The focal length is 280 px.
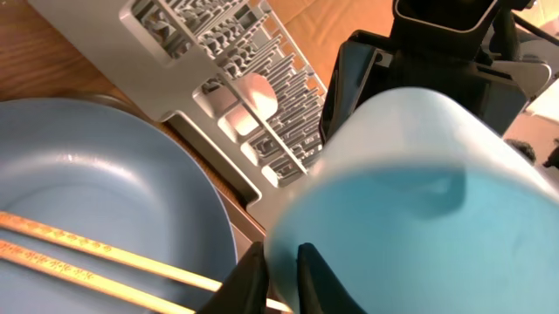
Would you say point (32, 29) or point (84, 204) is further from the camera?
point (32, 29)

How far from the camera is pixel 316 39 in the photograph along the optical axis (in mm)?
789

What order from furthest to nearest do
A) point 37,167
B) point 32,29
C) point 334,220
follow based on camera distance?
point 32,29 → point 37,167 → point 334,220

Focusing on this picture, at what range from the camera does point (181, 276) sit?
203 millimetres

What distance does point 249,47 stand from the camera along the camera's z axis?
650 mm

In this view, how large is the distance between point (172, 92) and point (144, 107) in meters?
0.04

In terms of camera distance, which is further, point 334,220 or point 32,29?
point 32,29

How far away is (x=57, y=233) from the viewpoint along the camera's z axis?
6.71 inches

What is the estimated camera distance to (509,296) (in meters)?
0.10

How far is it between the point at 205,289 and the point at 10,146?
0.17 m

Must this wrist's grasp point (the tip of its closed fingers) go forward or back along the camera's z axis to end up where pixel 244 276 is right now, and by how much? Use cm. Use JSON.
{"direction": "back", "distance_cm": 2.8}

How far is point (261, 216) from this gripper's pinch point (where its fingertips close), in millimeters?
297

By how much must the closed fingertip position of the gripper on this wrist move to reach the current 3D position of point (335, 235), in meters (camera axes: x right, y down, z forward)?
(0.022, -0.004, 0.014)

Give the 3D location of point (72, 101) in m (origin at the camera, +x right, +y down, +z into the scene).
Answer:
(-0.140, -0.037, 0.188)

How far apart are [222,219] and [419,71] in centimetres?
19.9

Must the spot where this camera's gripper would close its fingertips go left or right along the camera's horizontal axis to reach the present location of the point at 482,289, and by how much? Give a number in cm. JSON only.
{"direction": "right", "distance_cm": 7.5}

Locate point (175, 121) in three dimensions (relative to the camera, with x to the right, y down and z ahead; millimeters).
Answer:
(-122, -41, 324)

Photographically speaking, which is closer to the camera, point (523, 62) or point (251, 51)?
point (523, 62)

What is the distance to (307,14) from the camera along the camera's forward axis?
75.7 cm

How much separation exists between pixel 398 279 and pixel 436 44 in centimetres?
13.3

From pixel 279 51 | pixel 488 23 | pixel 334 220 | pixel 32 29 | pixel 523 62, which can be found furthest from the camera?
pixel 279 51

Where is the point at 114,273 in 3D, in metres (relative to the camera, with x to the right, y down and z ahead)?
(-0.121, 0.084, 0.204)

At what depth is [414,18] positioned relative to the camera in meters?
0.16

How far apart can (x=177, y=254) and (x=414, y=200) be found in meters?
0.21

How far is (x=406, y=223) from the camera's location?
109 mm

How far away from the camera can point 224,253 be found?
251mm

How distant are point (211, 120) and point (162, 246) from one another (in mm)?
139
